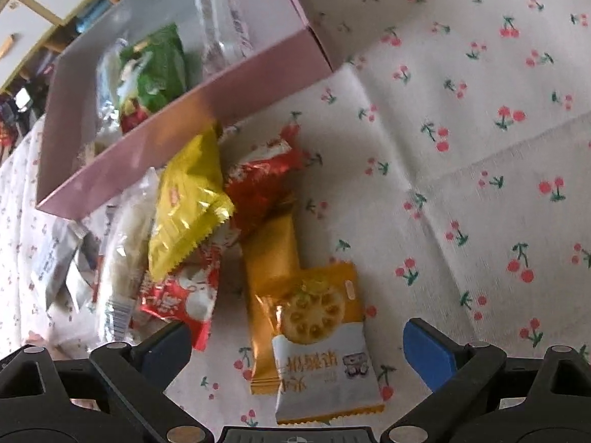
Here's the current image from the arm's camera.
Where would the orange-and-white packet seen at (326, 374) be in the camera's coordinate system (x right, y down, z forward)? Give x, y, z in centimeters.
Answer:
(1.2, 6.1, 15.5)
